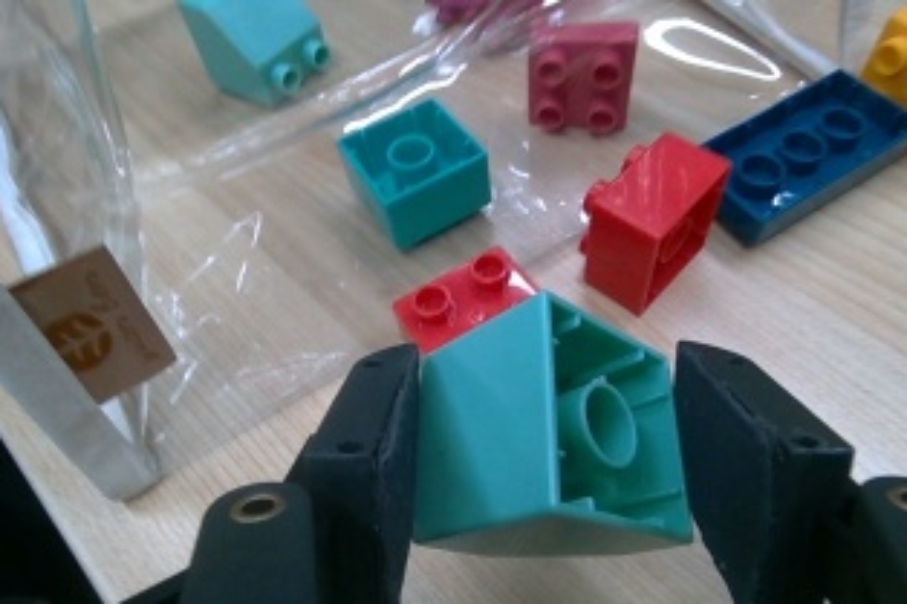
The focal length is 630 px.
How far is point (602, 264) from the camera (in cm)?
16.1
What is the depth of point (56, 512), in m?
0.148
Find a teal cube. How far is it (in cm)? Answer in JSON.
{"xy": [417, 169], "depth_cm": 16.9}
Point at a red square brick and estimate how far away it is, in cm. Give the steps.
Pixel: (657, 218)
Edges: (597, 290), (694, 146)
Span in pixels = √((694 − 597)² + (290 − 146)²) = 174 px
Real span ≈ 4.3 cm
Distance = focal length × real span / span in pixels = 630 × 4.3 / 174 = 15.6 cm
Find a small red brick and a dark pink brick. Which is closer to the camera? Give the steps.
Small red brick: at (460, 296), depth ≈ 15.0 cm
Dark pink brick: at (584, 76), depth ≈ 18.5 cm
Depths: 15.0 < 18.5
Answer: small red brick
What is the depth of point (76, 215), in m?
0.199
